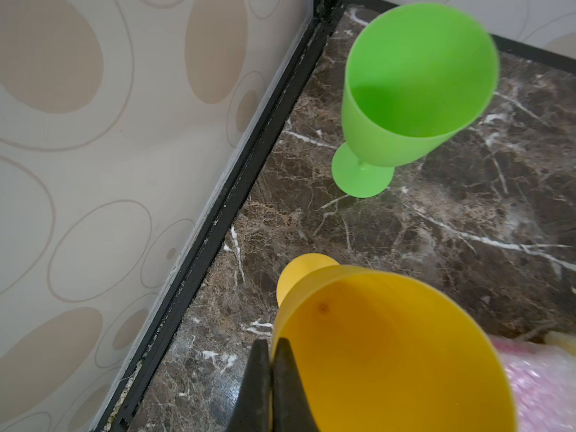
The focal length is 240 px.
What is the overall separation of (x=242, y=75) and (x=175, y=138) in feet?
0.406

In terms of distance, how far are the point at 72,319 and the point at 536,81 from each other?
1.858ft

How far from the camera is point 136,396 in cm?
29.9

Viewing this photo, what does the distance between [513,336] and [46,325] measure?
45.2 cm

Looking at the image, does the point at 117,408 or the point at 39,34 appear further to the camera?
the point at 117,408

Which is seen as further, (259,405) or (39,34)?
(39,34)

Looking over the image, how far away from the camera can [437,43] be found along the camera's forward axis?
16.9cm

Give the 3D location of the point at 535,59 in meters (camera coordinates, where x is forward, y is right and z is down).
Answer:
(0.323, 0.303, -0.182)

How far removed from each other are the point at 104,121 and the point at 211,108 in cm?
12.8

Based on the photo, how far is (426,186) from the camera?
0.992 feet

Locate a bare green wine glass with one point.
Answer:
[413,85]

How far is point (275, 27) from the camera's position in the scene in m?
0.324

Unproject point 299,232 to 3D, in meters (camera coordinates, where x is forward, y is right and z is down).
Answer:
(0.306, 0.013, 0.020)

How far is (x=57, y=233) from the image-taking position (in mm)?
170

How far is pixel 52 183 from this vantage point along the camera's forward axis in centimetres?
15.3

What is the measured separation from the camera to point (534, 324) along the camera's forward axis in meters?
0.272

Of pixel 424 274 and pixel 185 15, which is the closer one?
pixel 185 15

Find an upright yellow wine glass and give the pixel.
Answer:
[387, 347]

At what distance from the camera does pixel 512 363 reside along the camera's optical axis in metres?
0.188
